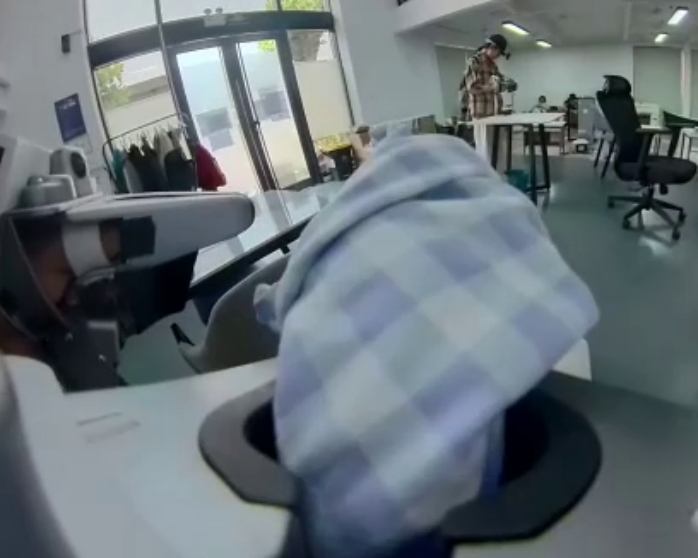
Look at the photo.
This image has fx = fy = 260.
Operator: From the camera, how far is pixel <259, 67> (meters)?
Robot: 2.766
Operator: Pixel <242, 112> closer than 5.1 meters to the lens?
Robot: Yes.
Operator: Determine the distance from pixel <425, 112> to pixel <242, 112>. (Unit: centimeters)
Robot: 332.4
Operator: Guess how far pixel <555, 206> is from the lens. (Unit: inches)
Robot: 63.6
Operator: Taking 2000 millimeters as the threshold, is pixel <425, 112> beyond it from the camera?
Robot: Yes.
